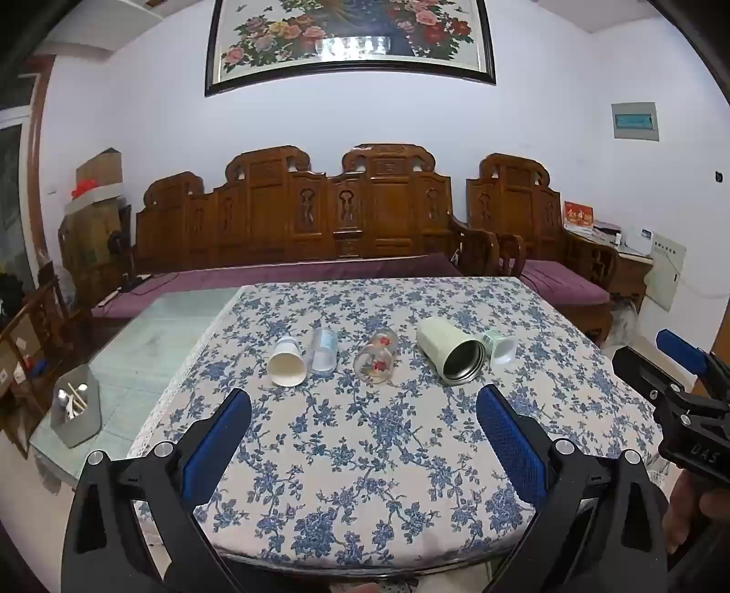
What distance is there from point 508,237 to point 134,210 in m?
2.380

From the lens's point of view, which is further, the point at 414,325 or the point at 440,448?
the point at 414,325

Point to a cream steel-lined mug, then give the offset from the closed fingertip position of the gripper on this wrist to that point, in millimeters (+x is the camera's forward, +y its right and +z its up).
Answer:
(450, 350), offset (304, 138, -30)

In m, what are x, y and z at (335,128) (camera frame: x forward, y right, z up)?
(1.351, -0.167, 1.034)

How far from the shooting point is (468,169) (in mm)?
1446

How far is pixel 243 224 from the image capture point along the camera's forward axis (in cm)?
148.2

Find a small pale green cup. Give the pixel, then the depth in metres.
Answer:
(501, 347), 0.497 metres

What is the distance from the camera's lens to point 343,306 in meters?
0.759

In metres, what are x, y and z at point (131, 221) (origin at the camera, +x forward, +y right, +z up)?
(1.470, -1.733, 0.663)

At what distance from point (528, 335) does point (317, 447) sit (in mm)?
540

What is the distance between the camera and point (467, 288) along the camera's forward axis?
85.4cm

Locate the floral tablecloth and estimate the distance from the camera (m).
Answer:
(365, 456), 0.347 m

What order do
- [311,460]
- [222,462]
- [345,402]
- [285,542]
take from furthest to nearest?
1. [345,402]
2. [311,460]
3. [285,542]
4. [222,462]

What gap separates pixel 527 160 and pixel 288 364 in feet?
5.914

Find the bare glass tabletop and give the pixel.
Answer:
[151, 347]

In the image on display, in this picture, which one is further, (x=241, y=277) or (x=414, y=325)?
(x=241, y=277)

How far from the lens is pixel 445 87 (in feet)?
4.040

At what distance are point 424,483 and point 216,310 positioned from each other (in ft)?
2.352

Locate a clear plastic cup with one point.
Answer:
(324, 351)

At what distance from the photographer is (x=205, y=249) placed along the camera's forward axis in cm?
150.2

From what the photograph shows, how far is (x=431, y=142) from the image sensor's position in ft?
4.551

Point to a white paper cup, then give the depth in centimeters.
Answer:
[286,363], 46.6 centimeters

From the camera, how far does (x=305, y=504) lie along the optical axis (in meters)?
0.280
